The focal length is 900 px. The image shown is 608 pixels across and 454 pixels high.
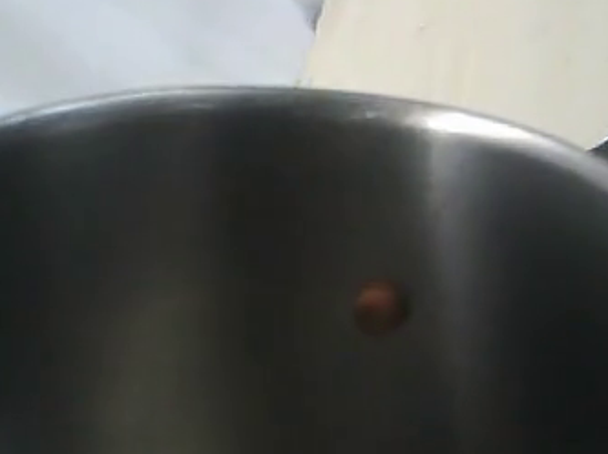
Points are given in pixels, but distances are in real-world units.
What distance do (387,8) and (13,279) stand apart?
636mm

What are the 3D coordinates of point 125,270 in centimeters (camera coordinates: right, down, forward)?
(-2.7, 0.7, 13.6)

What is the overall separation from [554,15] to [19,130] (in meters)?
0.51

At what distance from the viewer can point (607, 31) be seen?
0.54 meters

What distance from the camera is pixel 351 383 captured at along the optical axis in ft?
0.46

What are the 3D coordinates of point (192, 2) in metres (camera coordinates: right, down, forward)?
(-0.087, -0.176, 0.700)

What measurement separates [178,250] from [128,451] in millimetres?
31

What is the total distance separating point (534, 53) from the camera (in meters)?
0.58

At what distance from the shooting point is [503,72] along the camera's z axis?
0.59 m

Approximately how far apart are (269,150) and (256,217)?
0.01m

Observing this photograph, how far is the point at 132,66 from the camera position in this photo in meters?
0.65

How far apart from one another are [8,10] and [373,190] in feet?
1.69

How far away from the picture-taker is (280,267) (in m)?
0.14

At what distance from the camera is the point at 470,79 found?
1.999 feet

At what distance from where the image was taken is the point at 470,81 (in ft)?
2.00

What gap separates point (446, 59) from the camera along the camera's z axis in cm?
63.8

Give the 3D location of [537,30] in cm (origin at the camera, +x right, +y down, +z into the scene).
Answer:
(15.1, -12.8, 58.7)
